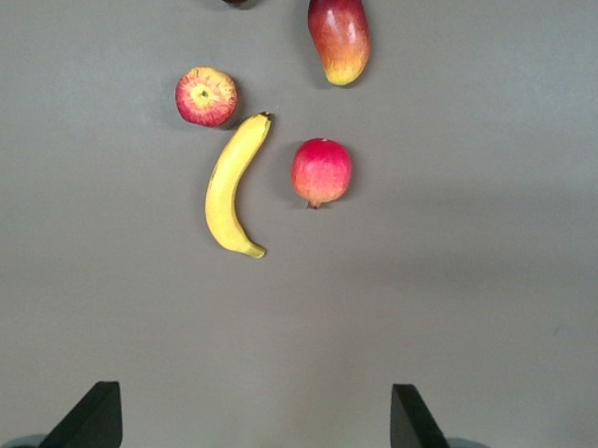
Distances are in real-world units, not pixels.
The distance of point (136, 339) from point (38, 130) is about 32.7 cm.
The Euclidean distance from point (231, 145) to point (180, 322) measures 27.5 cm.
In camera coordinates, point (136, 339) has a depth of 67.5 cm.
Of point (231, 145) and point (180, 322), the shallower in depth is point (231, 145).
The distance between the lens and point (38, 130) is 61.7 cm.
